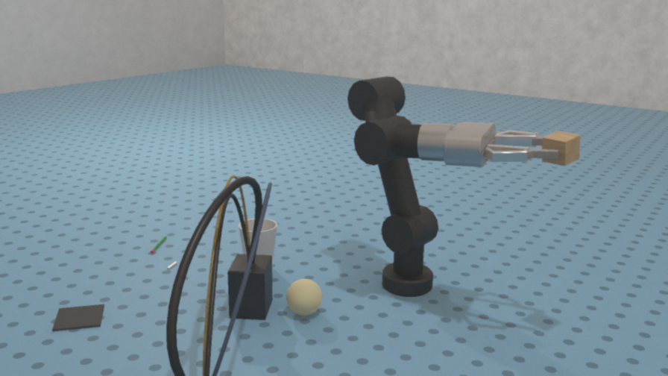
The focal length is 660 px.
Tell me the distance between the camera and pixel (x=140, y=221).
[1] 369 cm
[2] 114 cm
[3] 169 cm
[4] 249 cm
3

Can you tell how much farther the camera is from the tile at (x=78, y=318) than from the cube at (x=563, y=147)?
[1] 16 cm
[2] 7 cm
1

how far between the cube at (x=563, y=147) and the tile at (x=78, y=318)
[1] 89 cm
[2] 40 cm
1

What depth would a depth sensor at the camera report for the ball at (x=304, y=297)?
[1] 119 cm
[2] 68 cm
1

Taking depth into account, what's the distance between the ball at (x=304, y=297) and pixel (x=257, y=281)?
[1] 9 cm
[2] 18 cm
[3] 4 cm
[4] 36 cm
1

What's the depth to pixel (x=405, y=148)?
[1] 116 cm
[2] 164 cm
[3] 232 cm
1

